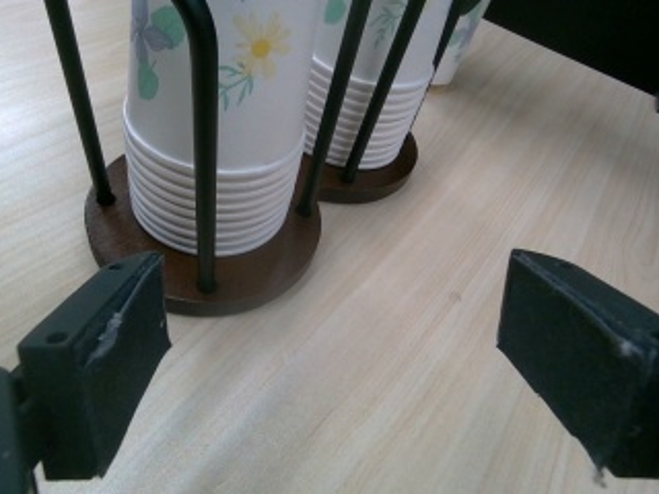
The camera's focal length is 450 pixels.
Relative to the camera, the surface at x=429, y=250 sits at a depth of 24.0 cm.
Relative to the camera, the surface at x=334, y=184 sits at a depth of 23.7 cm.
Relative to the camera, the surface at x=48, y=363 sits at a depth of 5.9 cm.
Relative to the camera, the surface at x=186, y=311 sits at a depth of 17.4 cm.
